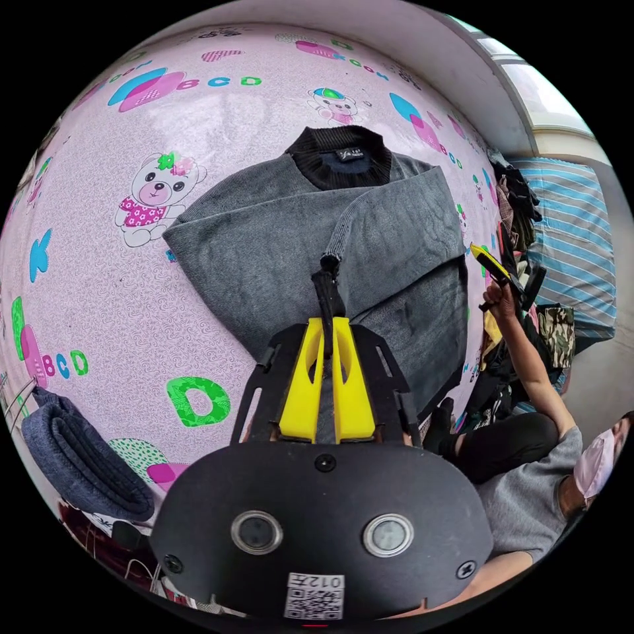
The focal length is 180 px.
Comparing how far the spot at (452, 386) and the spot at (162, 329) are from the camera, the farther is the spot at (452, 386).
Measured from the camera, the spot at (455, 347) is 546 mm away.
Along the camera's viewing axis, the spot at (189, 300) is 227 mm out.
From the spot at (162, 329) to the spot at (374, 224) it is 400 mm.
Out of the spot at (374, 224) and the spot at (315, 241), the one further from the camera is the spot at (374, 224).
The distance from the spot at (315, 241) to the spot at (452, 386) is 735 mm.
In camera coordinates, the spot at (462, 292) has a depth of 503 mm.
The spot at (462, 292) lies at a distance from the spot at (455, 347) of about 190 mm.
